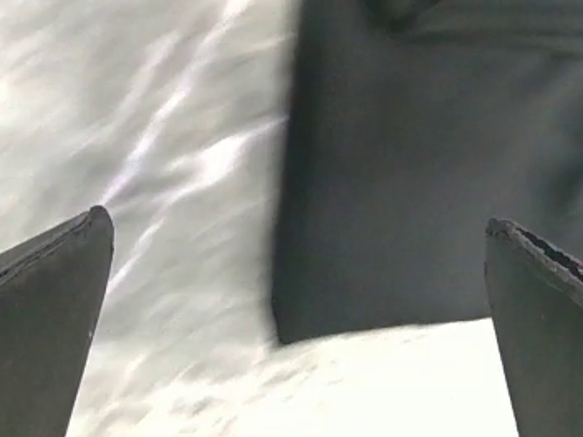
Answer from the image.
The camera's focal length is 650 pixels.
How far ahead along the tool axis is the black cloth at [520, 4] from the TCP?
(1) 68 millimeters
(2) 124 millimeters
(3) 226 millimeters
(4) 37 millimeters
(2) 124 millimeters
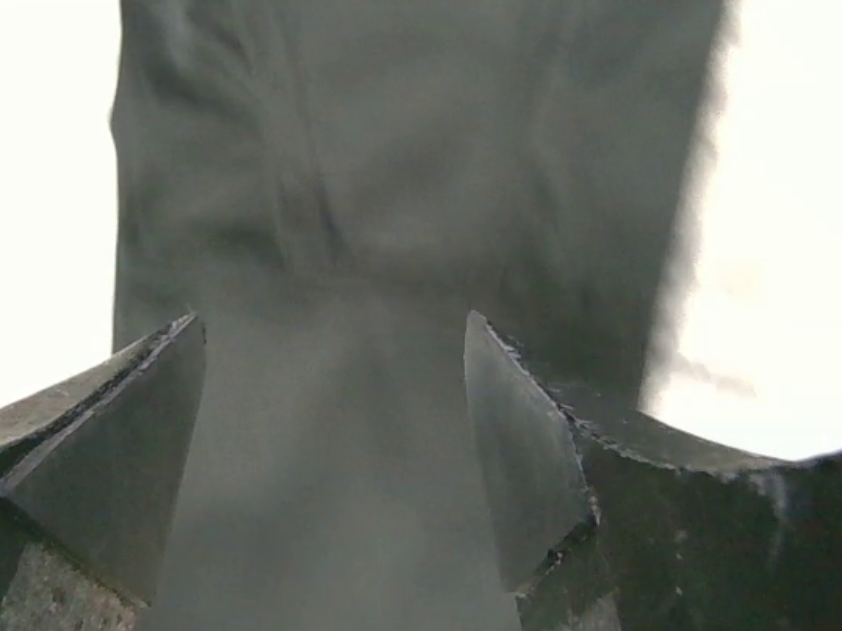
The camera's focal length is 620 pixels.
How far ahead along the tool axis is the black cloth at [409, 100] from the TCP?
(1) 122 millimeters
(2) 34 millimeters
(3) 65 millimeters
(1) 122 millimeters
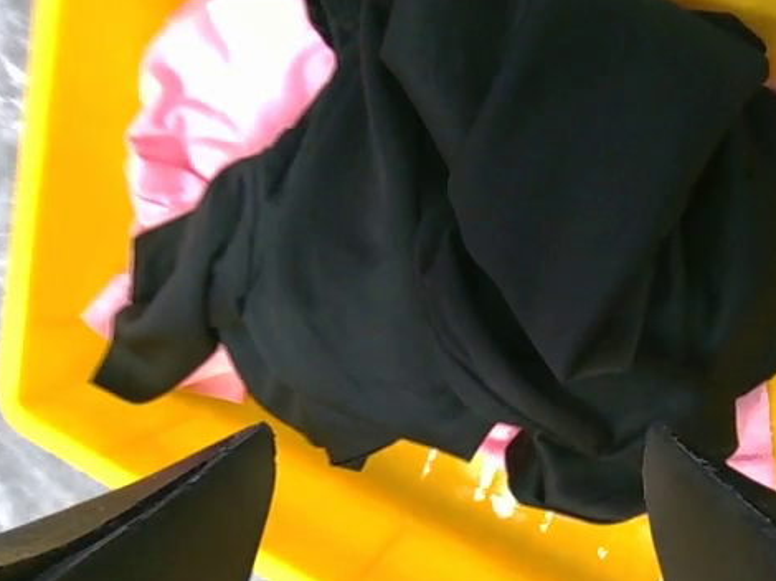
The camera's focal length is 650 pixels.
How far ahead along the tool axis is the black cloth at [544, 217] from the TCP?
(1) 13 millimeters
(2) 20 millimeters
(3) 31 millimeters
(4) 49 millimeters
(4) 49 millimeters
